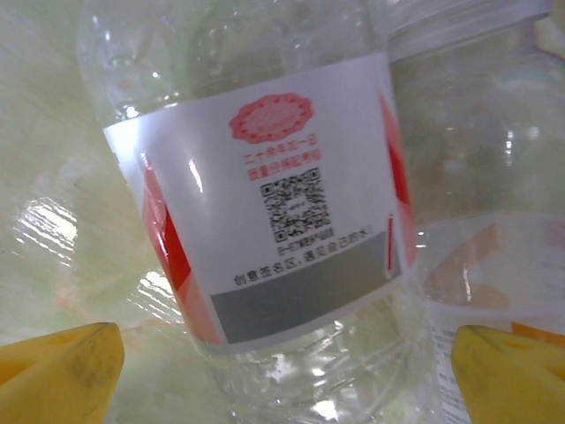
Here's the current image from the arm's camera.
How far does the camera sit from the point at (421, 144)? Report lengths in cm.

13.5 centimetres.

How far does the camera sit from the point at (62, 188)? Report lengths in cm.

10.7 centimetres.

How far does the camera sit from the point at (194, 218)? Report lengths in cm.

6.1 centimetres.

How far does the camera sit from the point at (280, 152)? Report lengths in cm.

6.1 centimetres.

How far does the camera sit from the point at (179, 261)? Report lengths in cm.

6.5 centimetres.

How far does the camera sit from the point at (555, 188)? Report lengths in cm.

15.9 centimetres.

